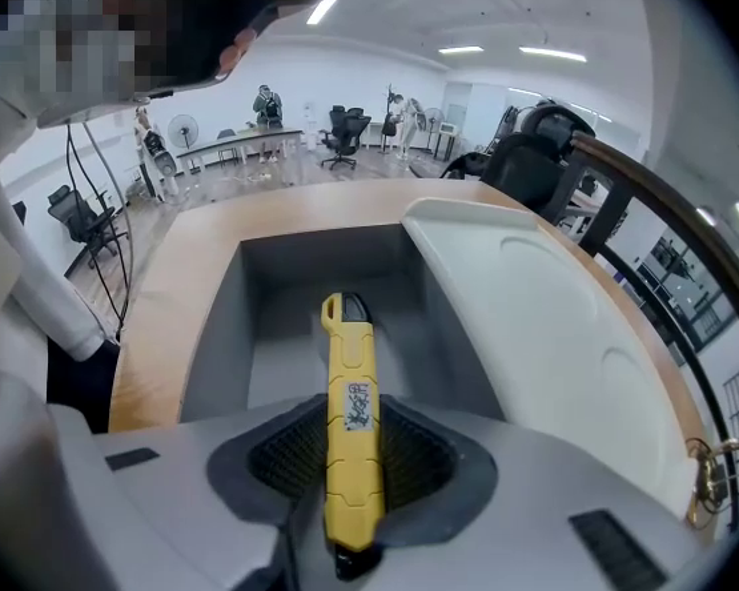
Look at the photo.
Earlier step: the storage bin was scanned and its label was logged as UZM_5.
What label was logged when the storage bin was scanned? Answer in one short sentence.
The storage bin's label was logged as UZM_5.
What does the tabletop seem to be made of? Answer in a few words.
Light-coloured wood
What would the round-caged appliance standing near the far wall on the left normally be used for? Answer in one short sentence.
It is a fan, used to blow air and keep people cool.
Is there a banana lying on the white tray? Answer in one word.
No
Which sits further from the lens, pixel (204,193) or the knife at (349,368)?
Pixel (204,193).
